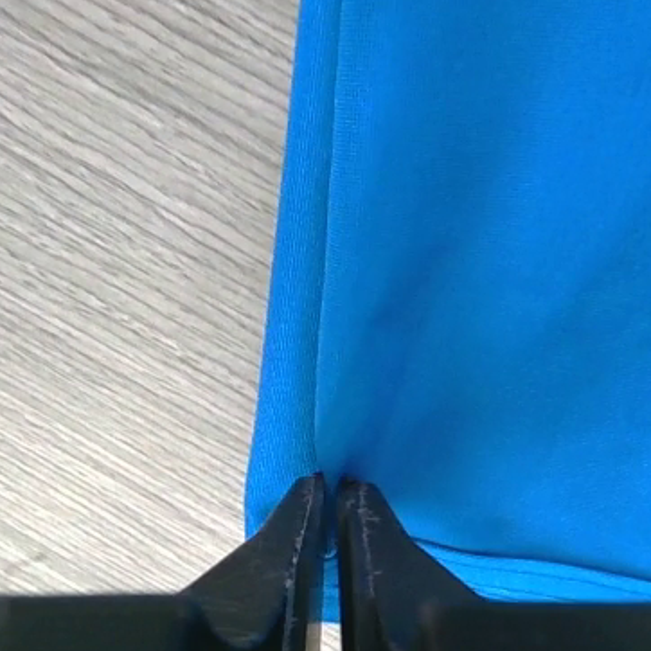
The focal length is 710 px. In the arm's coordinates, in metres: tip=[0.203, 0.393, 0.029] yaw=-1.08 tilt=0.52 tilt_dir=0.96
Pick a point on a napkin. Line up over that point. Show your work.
Napkin: at (579, 254)
Spot straight below the gripper: (334, 499)
Error right in the image: about 0.043 m
Error up in the image: about 0.052 m
Image right, in the arm's axes = (cos(yaw), sin(yaw)) = (cos(-1.08), sin(-1.08)) = (0.471, -0.882)
Image up, in the arm's axes = (-sin(yaw), cos(yaw)) = (0.882, 0.471)
Move = error right * image right + error up * image up = 0.043 * (0.471, -0.882) + 0.052 * (0.882, 0.471) = (0.066, -0.013) m
New position = tip + move = (0.203, 0.393) + (0.066, -0.013) = (0.269, 0.380) m
Distance to move = sqrt(0.066^2 + (-0.013)^2) = 0.067 m
Lined up before moving (within 0.02 m)? 0.067 >= 0.02, so no
